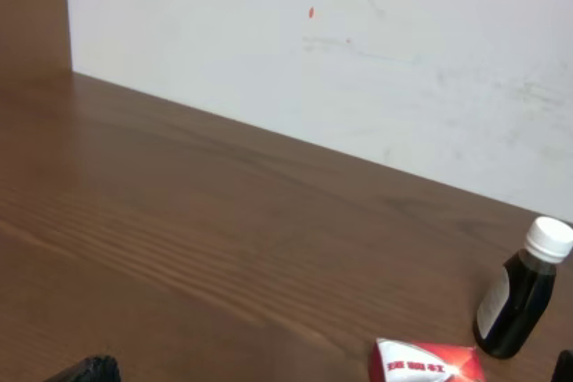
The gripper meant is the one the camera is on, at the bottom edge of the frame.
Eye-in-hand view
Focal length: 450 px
To grab the white cap located at (551, 239), do I steer left or right?
Right.
If we only count the gripper's forward direction, how far is the white cap located at (551, 239) from the fingertips?
199 millimeters.
